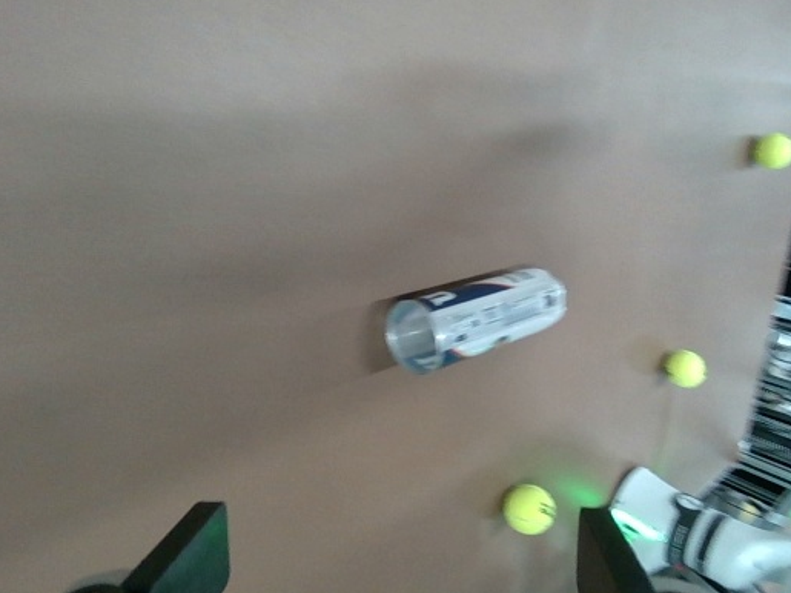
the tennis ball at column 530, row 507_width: 3 inches
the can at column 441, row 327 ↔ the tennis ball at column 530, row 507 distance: 14 inches
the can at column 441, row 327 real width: 3 inches
